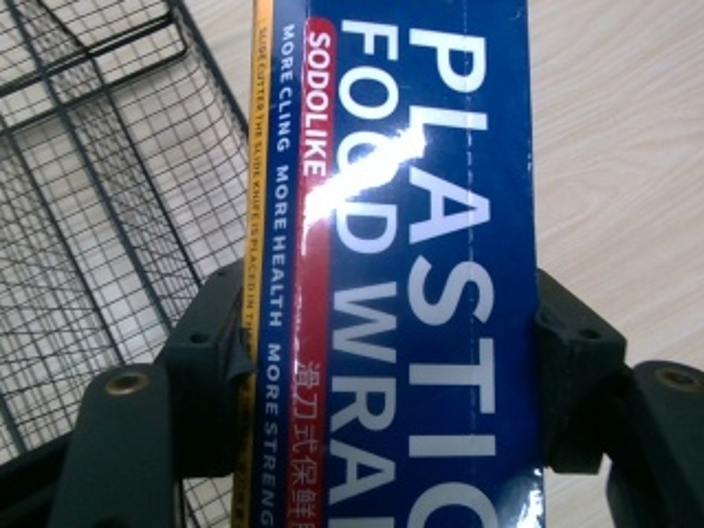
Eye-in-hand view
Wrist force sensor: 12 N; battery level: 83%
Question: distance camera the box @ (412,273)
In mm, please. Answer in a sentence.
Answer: The camera is separated from the box @ (412,273) by 82 mm.

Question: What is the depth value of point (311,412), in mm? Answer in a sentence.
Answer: The distance from the camera to point (311,412) is 75 mm.

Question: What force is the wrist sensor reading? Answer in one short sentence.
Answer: The wrist force sensor reads 12 N.

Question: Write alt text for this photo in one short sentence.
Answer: A robot gripper holds a blue box of plastic food wrap beside a dark wire basket.

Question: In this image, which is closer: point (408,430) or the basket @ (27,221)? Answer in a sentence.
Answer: Between point (408,430) and the basket @ (27,221), the lens is nearest to point (408,430).

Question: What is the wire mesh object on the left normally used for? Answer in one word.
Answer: Storage

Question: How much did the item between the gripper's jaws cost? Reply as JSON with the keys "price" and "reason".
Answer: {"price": null, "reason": "The photo doesn't show what it cost, so I can't tell."}

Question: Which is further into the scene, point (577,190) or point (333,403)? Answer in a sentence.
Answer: As for point (577,190) and point (333,403), the farther away is point (577,190).

